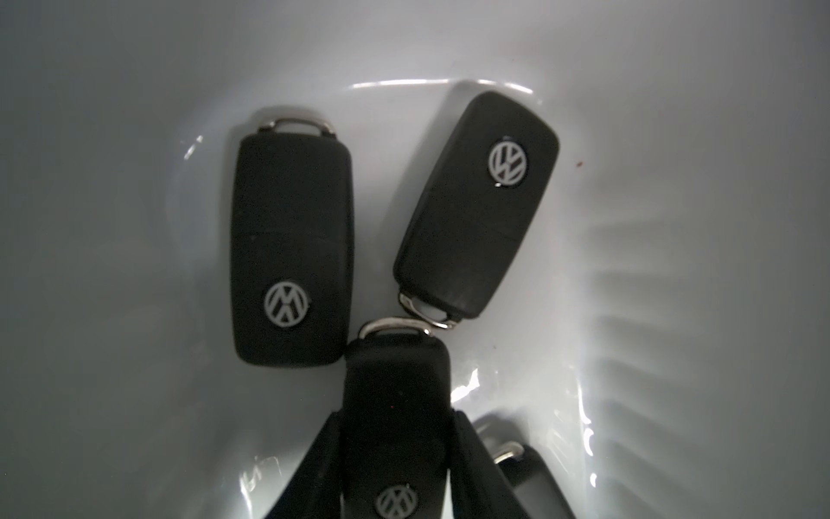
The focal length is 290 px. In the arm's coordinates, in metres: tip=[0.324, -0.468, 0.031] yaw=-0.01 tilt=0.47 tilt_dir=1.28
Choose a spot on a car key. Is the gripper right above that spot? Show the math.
Car key: at (398, 373)
Going straight down, the gripper lands at: (401, 425)
Offset right in the picture ≈ -0.003 m
Offset up in the picture ≈ 0.021 m
Picture right, in the arm's axes = (cos(yaw), sin(yaw)) = (cos(-0.01), sin(-0.01)) = (1.000, -0.010)
Picture up, in the arm's axes = (-sin(yaw), cos(yaw)) = (0.010, 1.000)
Move = offset right * picture right + offset up * picture up = -0.003 * (1.000, -0.010) + 0.021 * (0.010, 1.000) = (-0.003, 0.021) m
Goal = tip + move = (0.324, -0.468) + (-0.003, 0.021) = (0.321, -0.447) m
Length of the move = sqrt((-0.003)^2 + 0.021^2) = 0.021 m
Lined up (within 0.02 m)? 0.021 >= 0.02, so no
